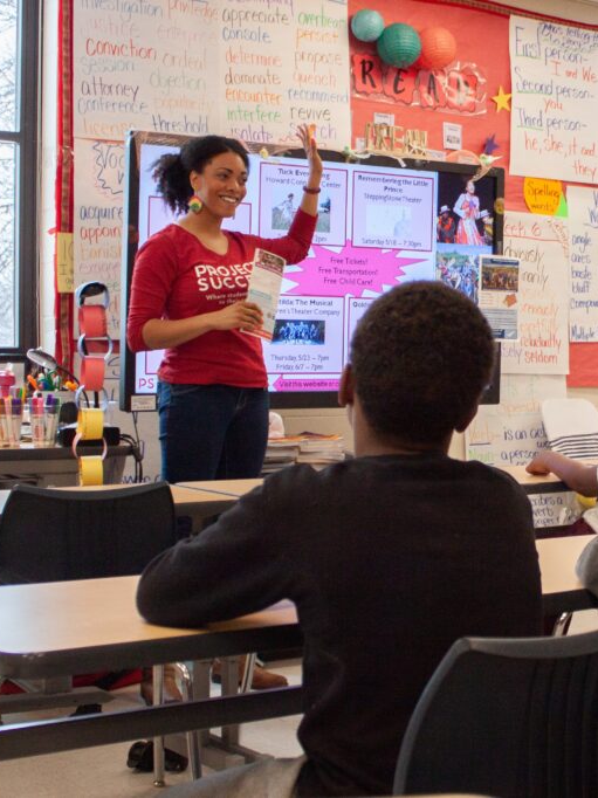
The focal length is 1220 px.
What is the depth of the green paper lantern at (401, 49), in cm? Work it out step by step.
Endpoints: (398, 22), (398, 69)
Real span ≈ 19.9 cm
Apparent span = 69 - 22 = 47 px
Distance = focal length × real span / apparent span = 1220 × 19.9 / 47 = 516.6 cm
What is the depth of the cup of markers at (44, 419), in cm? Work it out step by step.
Endpoints: (44, 391), (44, 446)
Real span ≈ 17.8 cm
Apparent span = 446 - 391 = 55 px
Distance = focal length × real span / apparent span = 1220 × 17.8 / 55 = 394.8 cm
